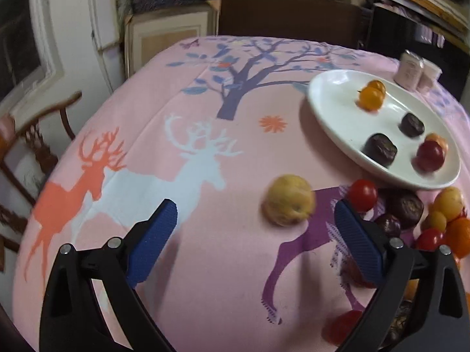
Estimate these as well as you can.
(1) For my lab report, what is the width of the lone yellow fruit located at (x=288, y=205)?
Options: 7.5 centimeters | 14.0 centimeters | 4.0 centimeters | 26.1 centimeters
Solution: 4.0 centimeters
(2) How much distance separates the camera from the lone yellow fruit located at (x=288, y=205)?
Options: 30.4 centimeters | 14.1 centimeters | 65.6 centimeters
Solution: 14.1 centimeters
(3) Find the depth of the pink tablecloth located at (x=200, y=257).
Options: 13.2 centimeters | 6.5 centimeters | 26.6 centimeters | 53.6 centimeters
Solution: 13.2 centimeters
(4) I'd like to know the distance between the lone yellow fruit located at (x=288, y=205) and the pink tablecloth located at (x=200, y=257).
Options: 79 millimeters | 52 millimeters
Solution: 79 millimeters
